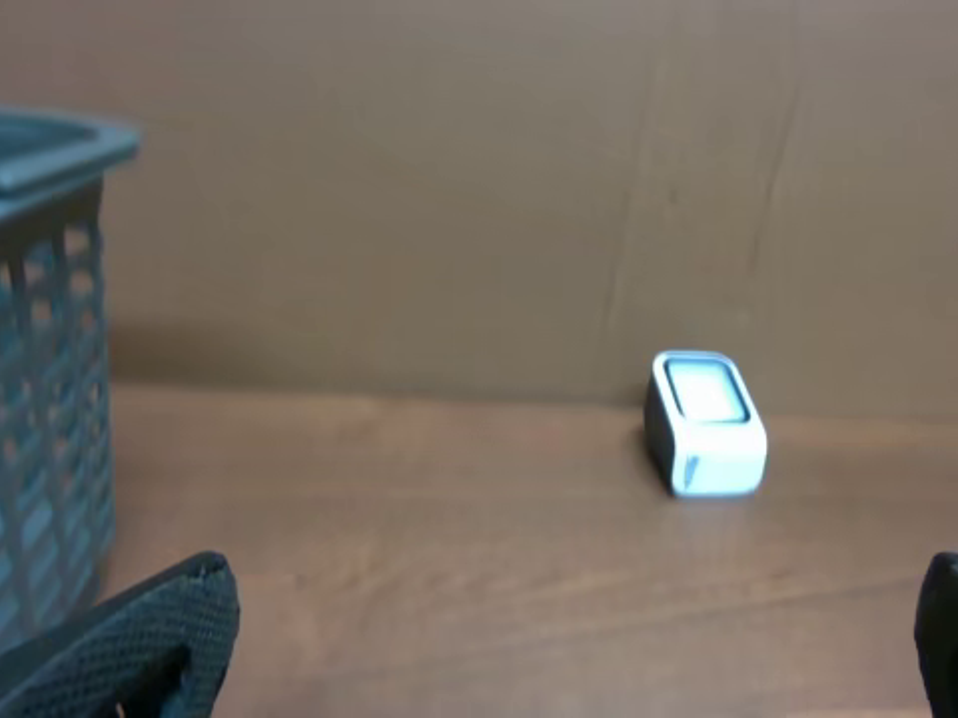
Prompt: How far is the basket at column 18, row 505 displaced sideways from the gripper fingers? (in millimeters) Roughly is fine. Return JSON. Count left as positive.
Response: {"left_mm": 239}

Prompt: How far must I push the gripper forward so the fingertips line up with the basket? (in millimeters) Roughly is fine. Return JSON.
Response: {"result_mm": 152}

